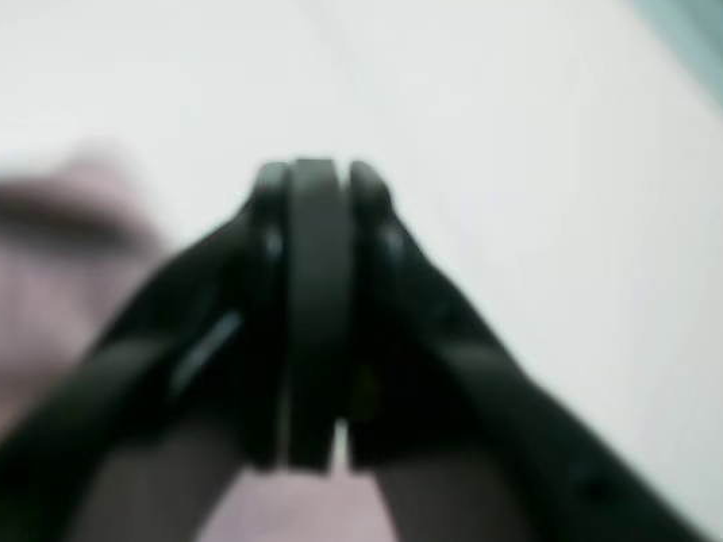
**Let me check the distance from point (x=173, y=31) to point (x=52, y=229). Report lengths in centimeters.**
I get 8.0 cm.

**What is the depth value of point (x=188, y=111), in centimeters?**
It's about 21.9 cm away.

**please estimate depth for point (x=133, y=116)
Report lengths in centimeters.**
That's 20.5 cm.

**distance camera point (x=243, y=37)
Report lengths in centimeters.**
I'd estimate 24.0 cm.

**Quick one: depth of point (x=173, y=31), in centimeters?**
Roughly 22.1 cm.

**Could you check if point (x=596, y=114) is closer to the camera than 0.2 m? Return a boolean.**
false

